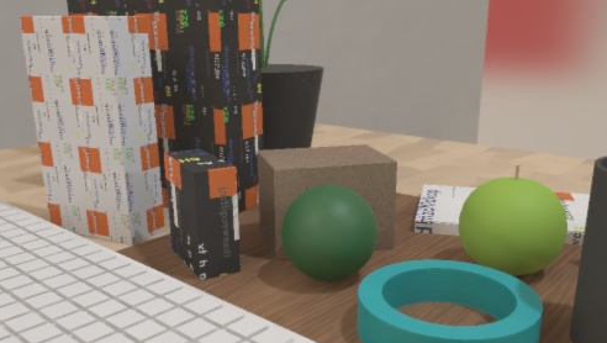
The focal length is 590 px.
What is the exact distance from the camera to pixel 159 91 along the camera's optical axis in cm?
55.2

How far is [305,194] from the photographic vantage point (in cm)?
39.7

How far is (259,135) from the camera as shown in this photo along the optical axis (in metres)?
0.578

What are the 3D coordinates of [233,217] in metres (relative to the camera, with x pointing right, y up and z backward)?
(-0.049, -0.033, -0.413)

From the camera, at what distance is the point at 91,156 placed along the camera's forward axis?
478 mm

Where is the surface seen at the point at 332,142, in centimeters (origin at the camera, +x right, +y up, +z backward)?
(4.4, 4.3, -89.9)

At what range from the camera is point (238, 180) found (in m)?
0.554

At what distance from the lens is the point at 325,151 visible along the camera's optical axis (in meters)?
0.487

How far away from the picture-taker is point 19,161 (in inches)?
31.03

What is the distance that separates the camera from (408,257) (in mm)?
449

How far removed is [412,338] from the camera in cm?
29.0

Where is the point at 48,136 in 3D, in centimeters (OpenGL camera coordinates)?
(-21.0, 2.8, -49.5)
